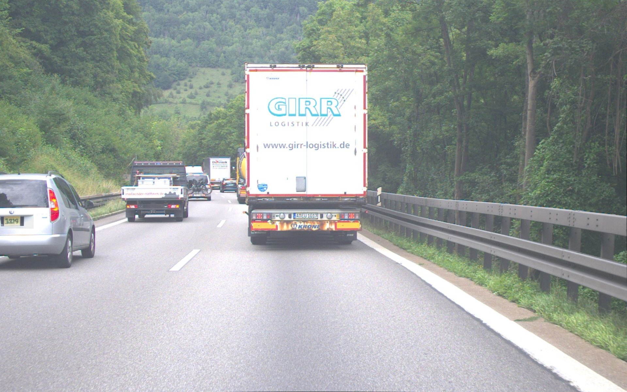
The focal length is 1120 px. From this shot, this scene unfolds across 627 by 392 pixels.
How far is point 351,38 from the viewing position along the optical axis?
7618 centimetres

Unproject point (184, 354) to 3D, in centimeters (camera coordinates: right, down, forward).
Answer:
(-105, 134, 927)

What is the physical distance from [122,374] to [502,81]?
37.3 metres

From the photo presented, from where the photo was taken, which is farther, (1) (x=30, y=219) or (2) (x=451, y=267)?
(2) (x=451, y=267)

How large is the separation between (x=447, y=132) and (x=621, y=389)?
44040 millimetres

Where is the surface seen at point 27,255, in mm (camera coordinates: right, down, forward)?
(-4399, 979, 17326)

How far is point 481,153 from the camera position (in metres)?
47.2

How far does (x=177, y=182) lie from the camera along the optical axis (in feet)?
129

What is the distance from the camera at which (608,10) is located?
1057 inches

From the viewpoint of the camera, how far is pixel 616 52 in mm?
28978

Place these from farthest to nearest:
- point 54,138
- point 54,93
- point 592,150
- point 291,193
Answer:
point 54,93 → point 54,138 → point 592,150 → point 291,193

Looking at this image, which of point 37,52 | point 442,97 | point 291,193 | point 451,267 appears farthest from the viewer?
point 37,52

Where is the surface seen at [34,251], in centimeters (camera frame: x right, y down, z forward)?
(-428, 92, 1733)

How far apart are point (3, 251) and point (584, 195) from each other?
1580 centimetres

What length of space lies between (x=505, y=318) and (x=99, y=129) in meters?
58.0

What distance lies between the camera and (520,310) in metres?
12.8

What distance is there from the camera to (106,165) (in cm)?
6324

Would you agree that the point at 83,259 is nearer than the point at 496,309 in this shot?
No

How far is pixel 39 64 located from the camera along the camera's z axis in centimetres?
7476

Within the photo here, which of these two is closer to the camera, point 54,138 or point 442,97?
point 442,97

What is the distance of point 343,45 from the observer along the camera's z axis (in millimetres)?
74315

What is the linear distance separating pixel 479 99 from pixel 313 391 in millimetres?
39411

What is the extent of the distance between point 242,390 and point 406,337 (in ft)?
9.44
